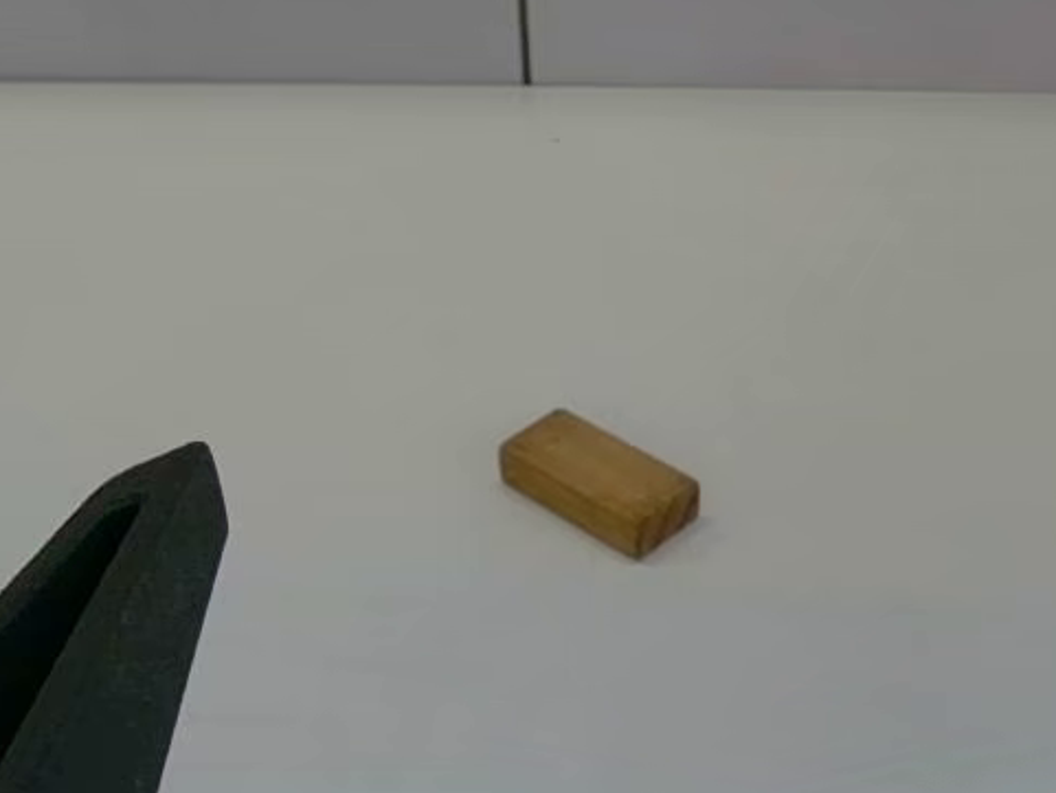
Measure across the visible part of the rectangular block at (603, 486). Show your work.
Physical size ≈ 6.2 cm
Edges: (511, 436), (684, 531)
Size in the image = sqrt((684 - 511)^2 + (531 - 436)^2) = 197 px
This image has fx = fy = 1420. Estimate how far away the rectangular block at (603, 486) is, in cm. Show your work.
Distance = focal length * physical size / size in the image = 1420 * 6.2 / 197 = 44.7 cm
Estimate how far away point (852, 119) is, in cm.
66.0
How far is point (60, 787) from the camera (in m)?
0.09
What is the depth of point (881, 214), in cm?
58.6
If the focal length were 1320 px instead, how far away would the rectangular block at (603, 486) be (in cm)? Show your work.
Distance = focal length * physical size / size in the image = 1320 * 6.2 / 197 = 41.5 cm
